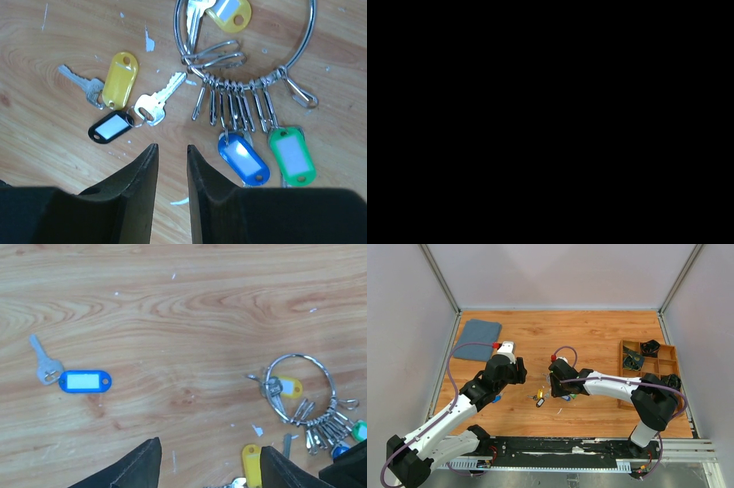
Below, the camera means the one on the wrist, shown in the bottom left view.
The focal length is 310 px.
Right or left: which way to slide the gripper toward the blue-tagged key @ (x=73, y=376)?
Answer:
left
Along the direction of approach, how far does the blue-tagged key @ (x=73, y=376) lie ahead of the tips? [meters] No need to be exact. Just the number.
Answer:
0.13
